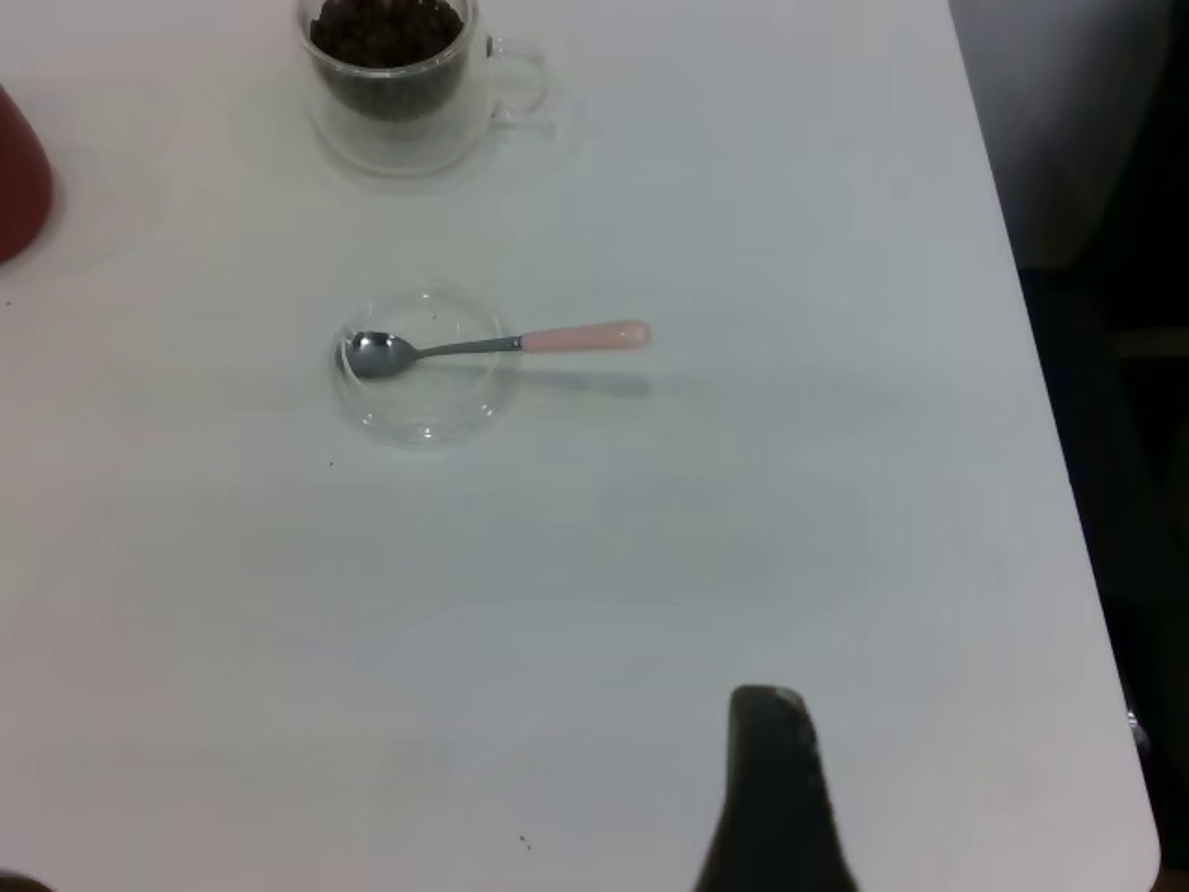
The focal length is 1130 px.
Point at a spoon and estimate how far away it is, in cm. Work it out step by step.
Position in the image: (378, 354)
Endpoints: (338, 357), (645, 344)
Size in pixels = sqrt((645 - 338)**2 + (357 - 344)**2) = 307 px
Physical size ~ 14.3 cm
Depth = focal length * physical size / size in pixels = 1130 * 14.3 / 307 = 52.6 cm
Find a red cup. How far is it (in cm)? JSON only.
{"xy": [26, 184], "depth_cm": 54.4}
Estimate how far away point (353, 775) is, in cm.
44.2
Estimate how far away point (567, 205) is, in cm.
58.0
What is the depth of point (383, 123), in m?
0.564
